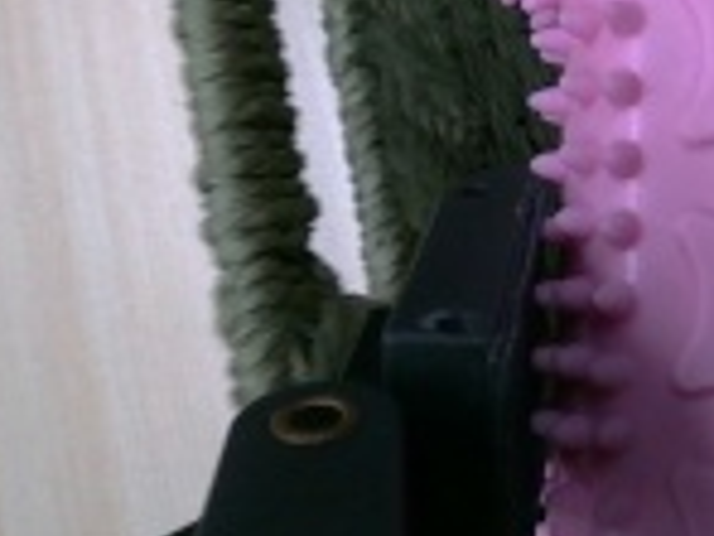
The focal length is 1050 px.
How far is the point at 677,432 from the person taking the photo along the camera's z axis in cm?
7.2

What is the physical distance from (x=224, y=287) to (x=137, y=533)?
0.159m

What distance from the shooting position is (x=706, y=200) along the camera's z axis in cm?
7.2

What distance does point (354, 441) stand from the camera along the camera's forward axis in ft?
0.217

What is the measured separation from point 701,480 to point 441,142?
13.7 centimetres

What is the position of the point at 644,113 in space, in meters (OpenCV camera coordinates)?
(0.021, -0.011, 0.074)

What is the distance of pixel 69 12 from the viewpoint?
27.8cm

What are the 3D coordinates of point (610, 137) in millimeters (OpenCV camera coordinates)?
(19, -10, 76)

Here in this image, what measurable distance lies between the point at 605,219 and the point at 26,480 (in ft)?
0.744

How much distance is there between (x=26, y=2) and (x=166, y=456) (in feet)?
0.388

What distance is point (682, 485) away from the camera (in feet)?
0.234

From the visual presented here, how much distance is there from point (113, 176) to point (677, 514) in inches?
8.56

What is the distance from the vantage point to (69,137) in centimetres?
27.6

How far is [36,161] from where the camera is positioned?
0.279 metres

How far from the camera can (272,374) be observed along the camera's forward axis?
116mm

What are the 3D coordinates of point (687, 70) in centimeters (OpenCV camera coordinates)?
(2.4, -1.4, 7.3)

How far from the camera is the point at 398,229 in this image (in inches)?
6.42
